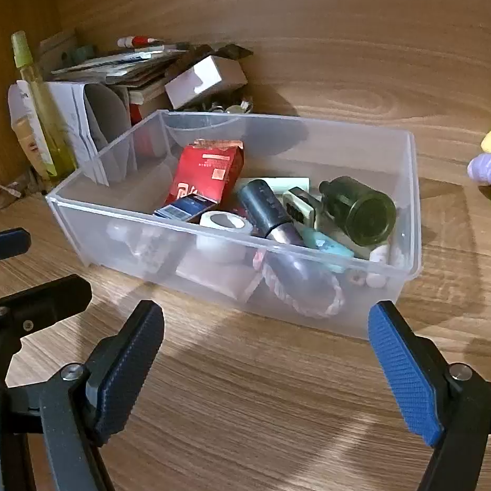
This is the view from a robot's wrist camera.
Could you tell me whether the green bottle near [364, 212] would fit into a gap 48 millimetres wide? Yes or no?
Yes
Would you say the white tape roll near [218, 250] or the green bottle near [364, 212] is farther from the camera? Reply in plain English.
The green bottle, by depth.
Compute the depth of the small box near [212, 74] in camera coordinates. In millimeters, please. Roughly is fine. Reply in plain English.
I'd say 324 millimetres.
